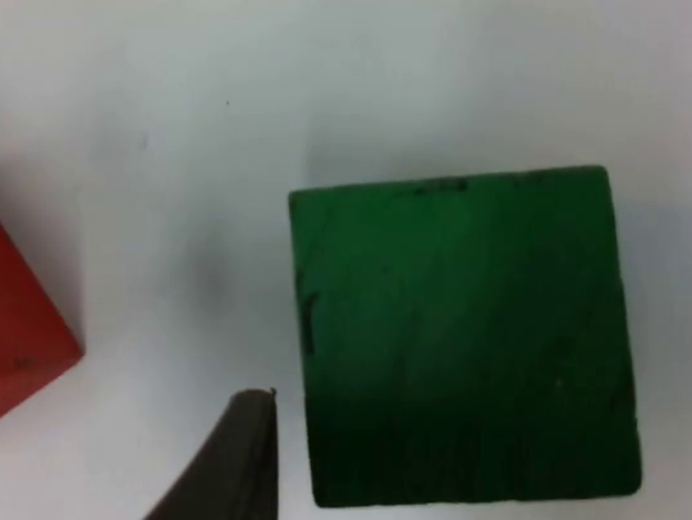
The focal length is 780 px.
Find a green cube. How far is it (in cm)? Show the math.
Position in the image: (467, 352)
Endpoints: (304, 355), (626, 329)
Size in the image = √((626 - 304)² + (355 - 329)²) = 323 px
Physical size ≈ 4.8 cm
Distance from the camera = focal length × physical size / size in the image = 780 × 4.8 / 323 = 11.6 cm
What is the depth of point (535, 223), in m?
0.12
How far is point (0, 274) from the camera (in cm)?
16.4
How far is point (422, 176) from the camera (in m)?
0.17
